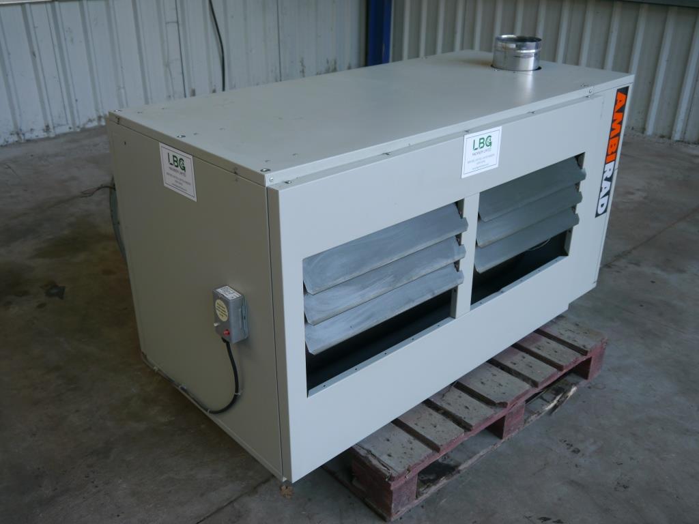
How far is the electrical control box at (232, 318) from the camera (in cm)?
156.0
